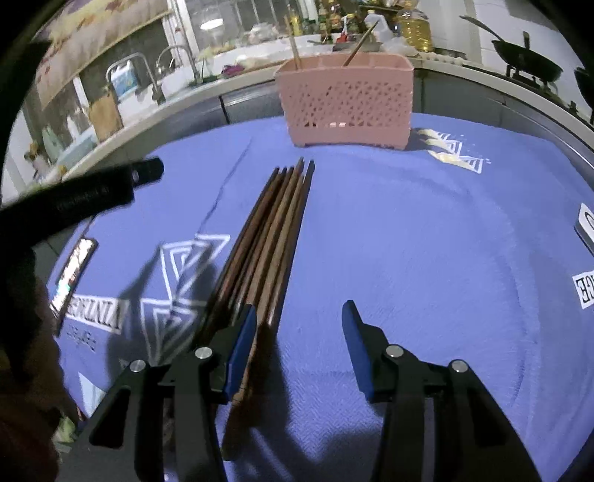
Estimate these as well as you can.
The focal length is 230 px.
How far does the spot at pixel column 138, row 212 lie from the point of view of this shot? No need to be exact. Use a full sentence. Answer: The camera sees the spot at pixel column 138, row 212 at a depth of 268 millimetres.
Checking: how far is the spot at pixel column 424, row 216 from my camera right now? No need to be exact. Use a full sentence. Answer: The photo places the spot at pixel column 424, row 216 at a depth of 168 millimetres.
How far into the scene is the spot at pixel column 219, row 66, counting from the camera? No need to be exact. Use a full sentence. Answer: The distance between the camera and the spot at pixel column 219, row 66 comes out to 794 millimetres.
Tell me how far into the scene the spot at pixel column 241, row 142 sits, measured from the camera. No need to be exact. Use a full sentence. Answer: The spot at pixel column 241, row 142 appears at a camera distance of 341 millimetres.
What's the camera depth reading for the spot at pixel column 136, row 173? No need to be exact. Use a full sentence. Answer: The depth of the spot at pixel column 136, row 173 is 106 millimetres.
